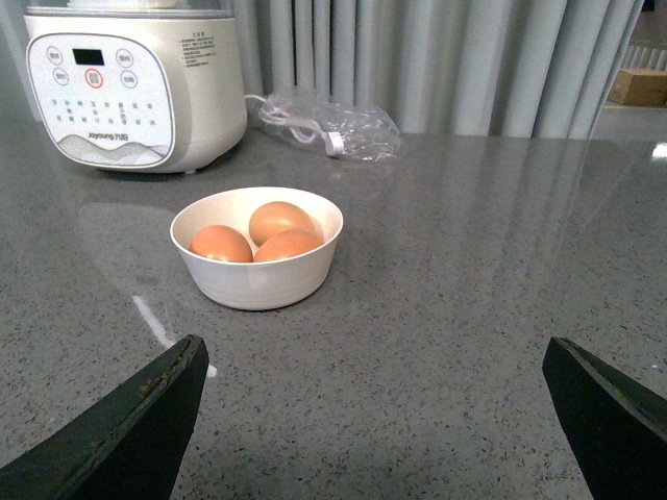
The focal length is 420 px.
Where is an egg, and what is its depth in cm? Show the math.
Position in the image: (219, 242)
Opposite edges: (193, 236), (250, 249)
Apparent span = √((250 − 193)² + (249 − 236)²) = 58 px
Physical span ≈ 4.0 cm
Depth = focal length × physical span / apparent span = 420 × 4.0 / 58 = 29.0 cm
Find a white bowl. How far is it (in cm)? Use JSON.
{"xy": [255, 285], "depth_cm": 25.6}
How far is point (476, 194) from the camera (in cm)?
46.7
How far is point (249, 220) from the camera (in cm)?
32.7
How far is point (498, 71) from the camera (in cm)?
64.1
